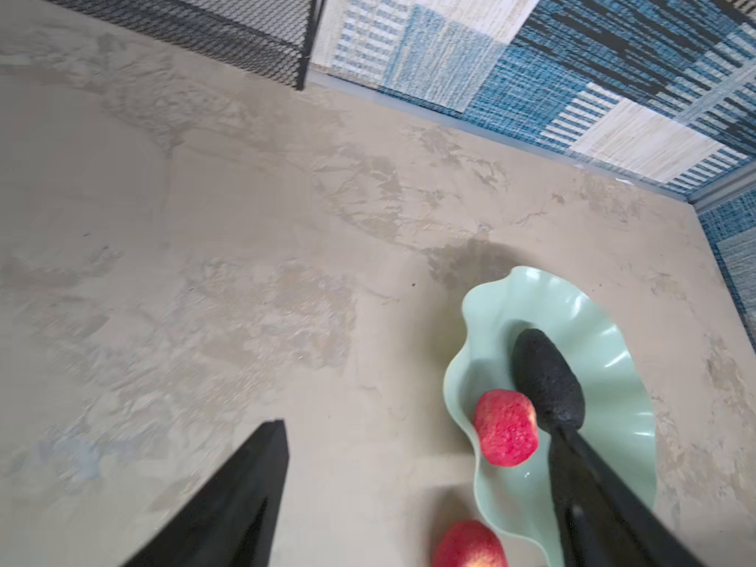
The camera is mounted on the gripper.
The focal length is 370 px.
Q: Test: the red apple seen at (503, 416) width greater than 3 cm? Yes or no?
A: Yes.
Q: Compute the depth of the bowl seen at (532, 299) in camera coordinates.
A: Maybe 38.3 cm.
Q: How far is the red apple seen at (503, 416) from me, looking through this camera?
A: The depth is 30.3 cm.
